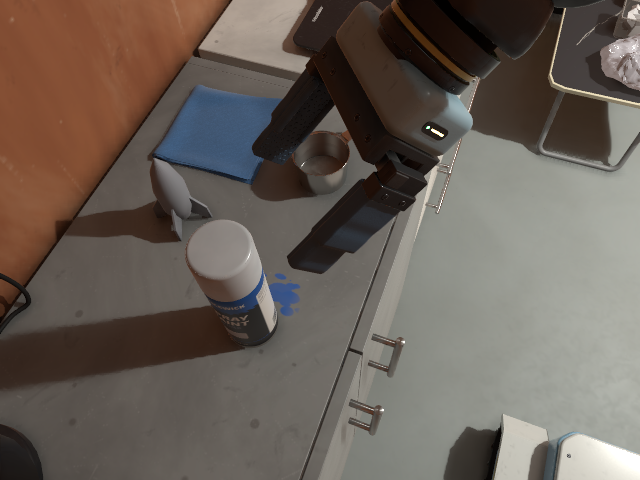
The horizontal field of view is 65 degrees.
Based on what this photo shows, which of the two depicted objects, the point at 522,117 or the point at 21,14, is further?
the point at 522,117

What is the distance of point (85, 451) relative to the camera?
1.855ft

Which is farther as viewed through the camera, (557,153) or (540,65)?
(540,65)

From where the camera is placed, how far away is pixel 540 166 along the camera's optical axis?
1.685 meters

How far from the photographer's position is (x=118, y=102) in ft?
2.473

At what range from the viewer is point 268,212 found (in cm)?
71.2

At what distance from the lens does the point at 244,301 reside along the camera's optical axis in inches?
19.61

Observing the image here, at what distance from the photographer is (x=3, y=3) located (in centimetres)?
53.5

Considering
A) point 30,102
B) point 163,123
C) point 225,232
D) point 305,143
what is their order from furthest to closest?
point 163,123 > point 305,143 > point 30,102 > point 225,232

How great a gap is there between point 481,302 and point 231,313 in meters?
1.100

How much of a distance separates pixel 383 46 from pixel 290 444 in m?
0.444

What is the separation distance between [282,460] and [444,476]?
84.2 cm

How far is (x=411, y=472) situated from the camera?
49.06 inches

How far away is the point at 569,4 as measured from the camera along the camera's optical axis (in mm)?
260

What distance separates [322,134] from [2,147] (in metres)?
0.399

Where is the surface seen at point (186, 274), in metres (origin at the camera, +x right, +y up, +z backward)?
(-0.178, -0.046, -0.669)

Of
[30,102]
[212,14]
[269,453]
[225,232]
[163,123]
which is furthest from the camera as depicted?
[212,14]

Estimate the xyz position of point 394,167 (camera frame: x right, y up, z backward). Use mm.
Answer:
(39, 38, -266)

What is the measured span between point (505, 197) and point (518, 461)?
0.828 meters

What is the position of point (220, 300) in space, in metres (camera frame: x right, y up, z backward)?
(-0.096, -0.059, -0.486)

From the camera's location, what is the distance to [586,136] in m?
1.739

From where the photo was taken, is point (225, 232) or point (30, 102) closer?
point (225, 232)

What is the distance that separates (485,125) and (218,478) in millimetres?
1568
